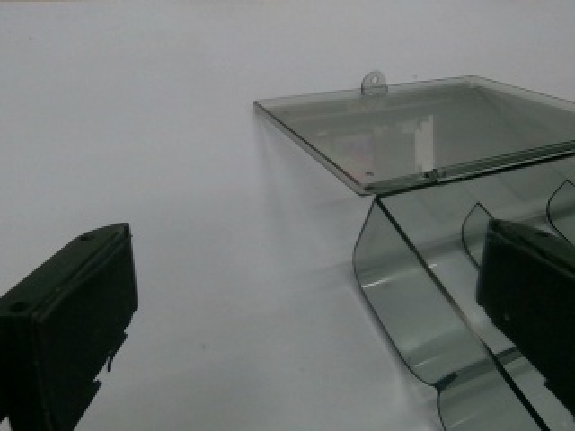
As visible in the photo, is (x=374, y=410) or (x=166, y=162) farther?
(x=166, y=162)

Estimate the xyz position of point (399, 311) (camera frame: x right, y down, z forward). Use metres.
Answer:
(0.044, 0.038, 0.155)

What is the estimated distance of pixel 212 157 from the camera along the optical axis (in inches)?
8.34

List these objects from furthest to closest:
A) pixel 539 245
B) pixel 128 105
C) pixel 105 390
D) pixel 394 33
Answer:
pixel 394 33 → pixel 128 105 → pixel 105 390 → pixel 539 245

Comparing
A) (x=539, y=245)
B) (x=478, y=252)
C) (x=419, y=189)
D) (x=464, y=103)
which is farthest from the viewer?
(x=464, y=103)

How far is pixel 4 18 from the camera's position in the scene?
10.91 inches

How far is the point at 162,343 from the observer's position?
0.465 feet

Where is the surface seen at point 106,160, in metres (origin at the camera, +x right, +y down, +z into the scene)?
(-0.095, -0.029, 0.199)

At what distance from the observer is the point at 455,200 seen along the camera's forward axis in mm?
178

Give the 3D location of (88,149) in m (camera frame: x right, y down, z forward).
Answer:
(-0.106, -0.035, 0.202)

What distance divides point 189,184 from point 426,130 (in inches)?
6.22

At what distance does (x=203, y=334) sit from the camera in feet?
0.481

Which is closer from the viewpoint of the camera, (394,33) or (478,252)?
(478,252)

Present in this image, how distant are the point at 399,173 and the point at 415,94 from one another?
0.093 metres

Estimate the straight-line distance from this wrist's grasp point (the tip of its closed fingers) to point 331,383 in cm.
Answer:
6.1

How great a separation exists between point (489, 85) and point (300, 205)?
213 millimetres

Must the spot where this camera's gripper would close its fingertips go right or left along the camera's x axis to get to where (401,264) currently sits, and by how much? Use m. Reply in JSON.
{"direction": "right", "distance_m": 0.037}

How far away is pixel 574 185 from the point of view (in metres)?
0.217

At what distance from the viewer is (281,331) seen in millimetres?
152

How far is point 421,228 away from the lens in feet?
0.620

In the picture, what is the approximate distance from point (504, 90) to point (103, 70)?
295mm

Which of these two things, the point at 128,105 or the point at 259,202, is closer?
the point at 259,202

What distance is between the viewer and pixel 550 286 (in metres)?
0.069

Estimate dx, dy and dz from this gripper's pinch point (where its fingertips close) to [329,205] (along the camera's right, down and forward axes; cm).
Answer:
(1.8, -1.3, 8.7)

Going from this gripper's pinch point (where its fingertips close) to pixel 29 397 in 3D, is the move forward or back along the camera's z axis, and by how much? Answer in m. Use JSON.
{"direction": "back", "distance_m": 0.056}

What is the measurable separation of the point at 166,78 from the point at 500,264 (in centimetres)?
23.8

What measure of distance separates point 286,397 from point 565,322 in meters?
0.096
